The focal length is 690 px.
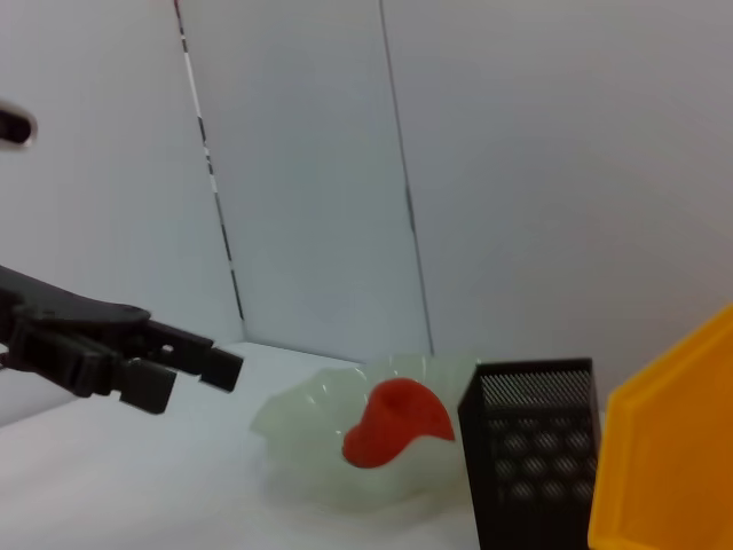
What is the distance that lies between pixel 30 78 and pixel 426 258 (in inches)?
20.96

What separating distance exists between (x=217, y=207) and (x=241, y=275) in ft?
0.340

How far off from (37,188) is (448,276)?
523 mm

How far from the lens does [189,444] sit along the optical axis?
0.681 m

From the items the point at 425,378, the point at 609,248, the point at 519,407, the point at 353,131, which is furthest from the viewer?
the point at 353,131

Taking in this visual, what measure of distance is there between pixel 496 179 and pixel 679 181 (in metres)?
0.162

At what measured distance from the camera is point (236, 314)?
1.035 metres

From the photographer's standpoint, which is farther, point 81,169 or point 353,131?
point 81,169

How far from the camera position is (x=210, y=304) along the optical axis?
39.68 inches

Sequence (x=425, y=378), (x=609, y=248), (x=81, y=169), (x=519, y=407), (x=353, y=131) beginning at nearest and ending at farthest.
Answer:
(x=519, y=407), (x=609, y=248), (x=425, y=378), (x=353, y=131), (x=81, y=169)

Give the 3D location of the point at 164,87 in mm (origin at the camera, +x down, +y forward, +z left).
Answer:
(-256, 945, 284)

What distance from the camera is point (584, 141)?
0.541 metres

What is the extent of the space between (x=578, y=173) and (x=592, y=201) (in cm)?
2.4

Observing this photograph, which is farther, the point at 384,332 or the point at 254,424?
the point at 384,332

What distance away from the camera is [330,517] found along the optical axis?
1.649 feet

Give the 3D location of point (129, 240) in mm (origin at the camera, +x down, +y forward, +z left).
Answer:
(-49, 929, 325)

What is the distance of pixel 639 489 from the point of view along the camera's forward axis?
1.112 ft

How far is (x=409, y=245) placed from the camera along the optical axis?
72.2cm

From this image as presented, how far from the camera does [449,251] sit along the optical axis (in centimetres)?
68.0

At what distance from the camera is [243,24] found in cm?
84.4

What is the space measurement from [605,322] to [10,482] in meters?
0.561

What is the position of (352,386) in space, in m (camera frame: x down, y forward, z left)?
(0.101, 0.637, 0.020)

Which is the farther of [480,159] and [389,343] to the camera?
[389,343]
